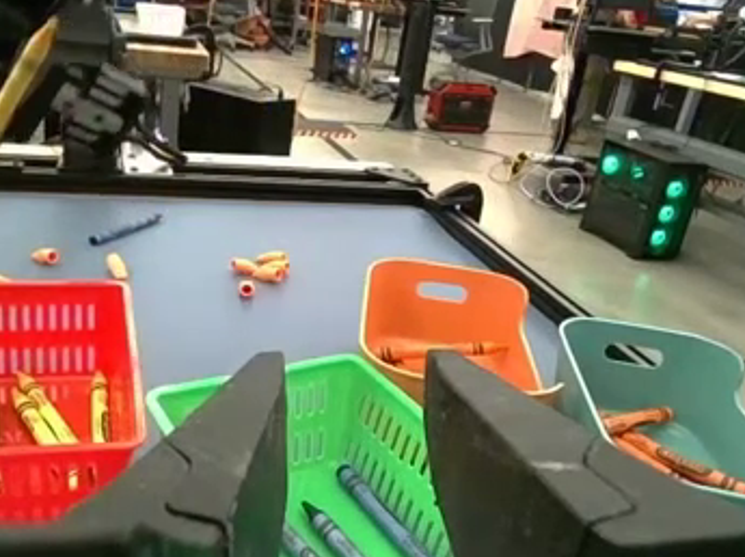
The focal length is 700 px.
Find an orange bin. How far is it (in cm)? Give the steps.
Pixel: (435, 303)
Opposite edges: (361, 333), (522, 325)
Size in pixels = sqrt((522 - 361)**2 + (333 - 325)**2) = 161 px
Real size ~ 10.3 cm
Distance = focal length * real size / size in pixels = 700 * 10.3 / 161 = 44.8 cm
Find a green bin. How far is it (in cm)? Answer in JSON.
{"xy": [355, 419], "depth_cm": 34.7}
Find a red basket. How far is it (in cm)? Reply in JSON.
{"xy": [46, 329], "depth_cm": 39.2}
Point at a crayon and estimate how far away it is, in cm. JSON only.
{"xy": [329, 530], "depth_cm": 30.4}
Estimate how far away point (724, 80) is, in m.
3.155
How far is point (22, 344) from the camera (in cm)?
39.0
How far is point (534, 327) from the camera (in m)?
0.539
